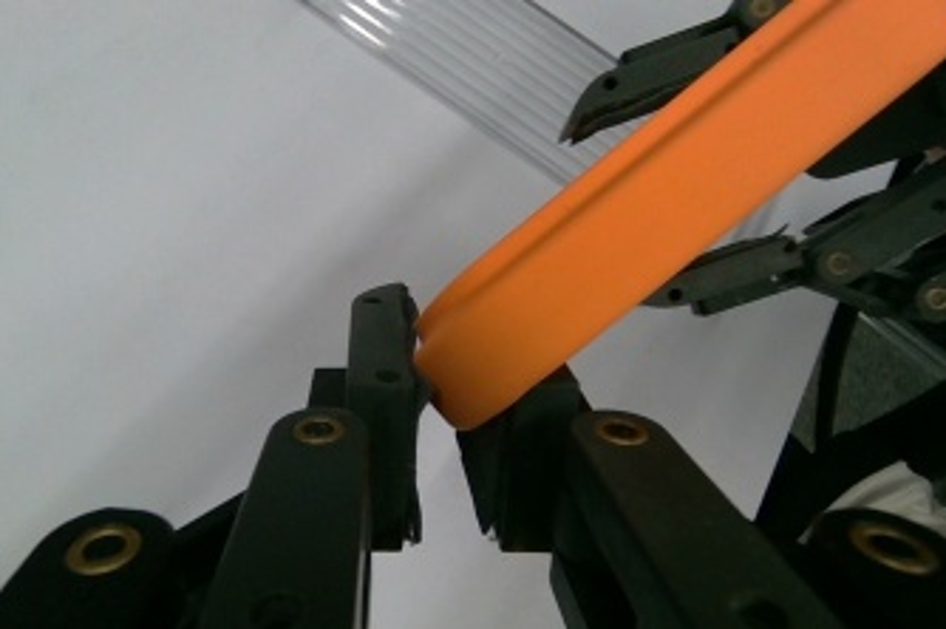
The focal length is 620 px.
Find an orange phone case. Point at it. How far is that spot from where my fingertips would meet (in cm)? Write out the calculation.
Where the fingertips would meet: at (452, 375), depth: about 11.2 cm
Orange phone case: at (831, 60), depth: about 7.7 cm
Ahead = object depth - fingertip depth = 7.7 - 11.2 = -3.5 cm
Right of the fingertips: about 4.5 cm
Down from the fingertips: about -4.2 cm
Total distance = sqrt(ahead^2 + right^2 + down^2) = sqrt((-3.5)^2 + 4.5^2 + (-4.2)^2) = 7.1 cm
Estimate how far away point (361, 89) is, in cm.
30.7
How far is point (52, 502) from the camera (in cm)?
21.3
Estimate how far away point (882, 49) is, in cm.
7.6
